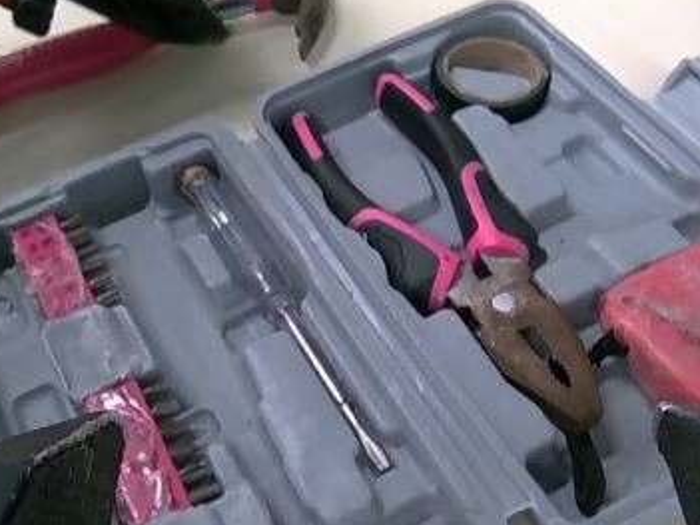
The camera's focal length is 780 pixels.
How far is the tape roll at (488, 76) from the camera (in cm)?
29.2
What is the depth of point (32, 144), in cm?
31.6
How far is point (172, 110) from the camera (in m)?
0.32
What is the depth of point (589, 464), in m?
0.21
